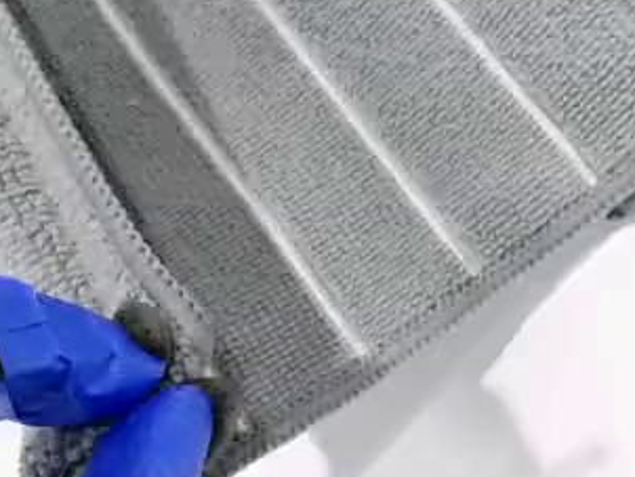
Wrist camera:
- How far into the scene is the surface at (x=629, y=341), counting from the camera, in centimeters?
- Estimated at 16.6 cm.
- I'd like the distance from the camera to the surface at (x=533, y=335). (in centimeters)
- Around 17.3 cm.
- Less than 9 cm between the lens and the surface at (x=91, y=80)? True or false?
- false
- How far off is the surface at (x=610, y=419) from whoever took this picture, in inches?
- I'd estimate 6.6 in.
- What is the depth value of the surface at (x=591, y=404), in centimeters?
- About 16.8 cm from the camera.
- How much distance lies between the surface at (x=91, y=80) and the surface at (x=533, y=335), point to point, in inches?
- The distance is about 3.6 in.
